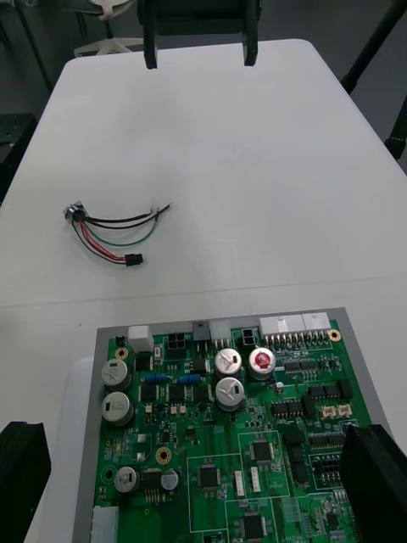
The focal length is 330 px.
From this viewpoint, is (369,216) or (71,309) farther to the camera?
(369,216)

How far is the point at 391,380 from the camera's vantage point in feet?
1.17

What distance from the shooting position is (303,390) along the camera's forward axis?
222 mm

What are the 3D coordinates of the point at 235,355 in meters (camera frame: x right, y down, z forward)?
(0.025, 0.056, 0.226)

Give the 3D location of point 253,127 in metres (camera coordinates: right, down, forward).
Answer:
(0.114, -0.304, 0.698)

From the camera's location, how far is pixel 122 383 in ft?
0.73

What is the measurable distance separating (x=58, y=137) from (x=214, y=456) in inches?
28.60

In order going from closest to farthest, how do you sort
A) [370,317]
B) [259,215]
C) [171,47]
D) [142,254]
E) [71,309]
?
[370,317]
[71,309]
[142,254]
[259,215]
[171,47]

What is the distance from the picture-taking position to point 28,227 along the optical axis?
543 millimetres

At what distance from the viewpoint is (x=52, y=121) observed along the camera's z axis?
2.517 ft

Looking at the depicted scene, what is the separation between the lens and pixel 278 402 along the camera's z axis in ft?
0.72

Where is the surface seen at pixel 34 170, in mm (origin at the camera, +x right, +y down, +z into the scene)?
(-320, -198, 644)

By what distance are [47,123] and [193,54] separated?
19.54 inches

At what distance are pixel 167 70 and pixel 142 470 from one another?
0.98 m

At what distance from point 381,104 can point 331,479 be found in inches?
107.16

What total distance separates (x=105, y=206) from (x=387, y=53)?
3.32m

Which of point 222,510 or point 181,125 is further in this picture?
point 181,125

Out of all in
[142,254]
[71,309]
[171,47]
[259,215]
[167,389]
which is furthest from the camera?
[171,47]

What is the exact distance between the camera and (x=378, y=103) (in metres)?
2.30

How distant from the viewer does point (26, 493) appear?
87 mm

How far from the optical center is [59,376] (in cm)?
38.1

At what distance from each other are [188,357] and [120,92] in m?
0.81
